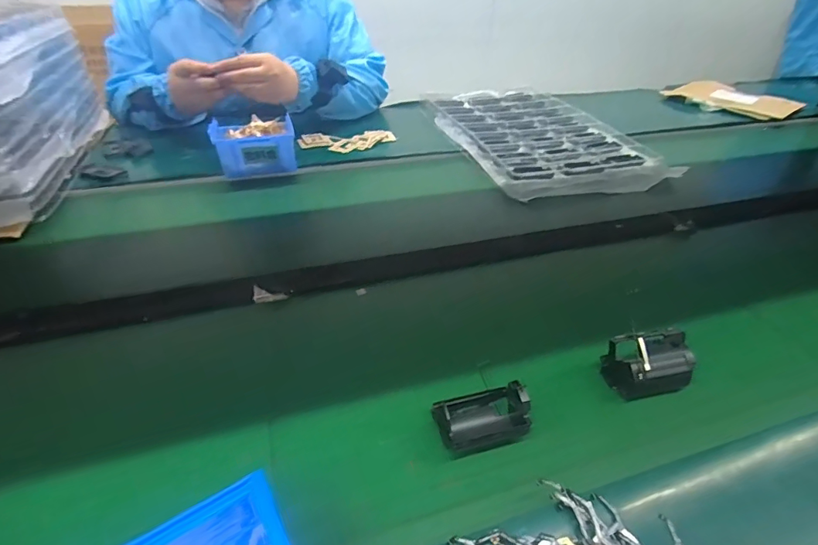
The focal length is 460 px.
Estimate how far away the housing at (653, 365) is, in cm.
41.2
